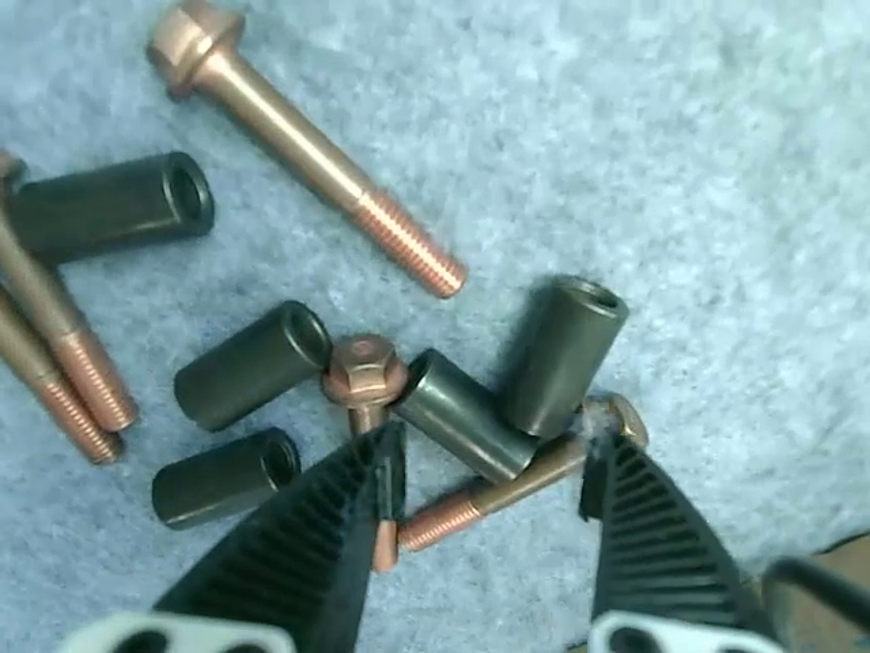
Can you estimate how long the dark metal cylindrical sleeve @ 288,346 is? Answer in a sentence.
That's around 1.5 inches.
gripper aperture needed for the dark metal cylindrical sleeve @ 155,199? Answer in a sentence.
It measures about 0.6 inches.
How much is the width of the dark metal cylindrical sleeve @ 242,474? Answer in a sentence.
I'd estimate 0.7 inches.
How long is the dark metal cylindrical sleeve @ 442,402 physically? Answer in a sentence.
It comes to about 1.4 inches.
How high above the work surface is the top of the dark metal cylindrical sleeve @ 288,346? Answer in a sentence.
It reaches 0.6 inches.
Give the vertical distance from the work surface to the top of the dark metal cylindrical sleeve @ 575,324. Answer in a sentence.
It reaches 0.6 inches.
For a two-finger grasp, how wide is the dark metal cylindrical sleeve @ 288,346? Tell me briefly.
Close to 0.7 inches.
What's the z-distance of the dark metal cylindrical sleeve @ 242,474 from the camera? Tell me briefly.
Around 6.0 inches.
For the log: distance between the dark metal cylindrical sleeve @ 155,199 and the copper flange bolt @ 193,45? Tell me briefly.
Straight line: 1.2 inches.
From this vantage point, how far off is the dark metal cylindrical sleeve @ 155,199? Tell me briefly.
Maybe 4.8 inches.
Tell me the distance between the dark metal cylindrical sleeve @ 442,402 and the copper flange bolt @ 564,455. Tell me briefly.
Around 1.4 inches.
